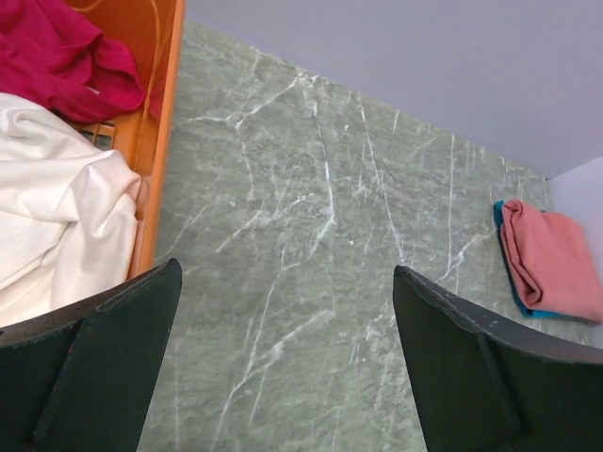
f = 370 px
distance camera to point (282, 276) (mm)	452
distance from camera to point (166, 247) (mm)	396
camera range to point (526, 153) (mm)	824
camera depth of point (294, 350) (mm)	426
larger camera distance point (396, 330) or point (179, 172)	point (396, 330)
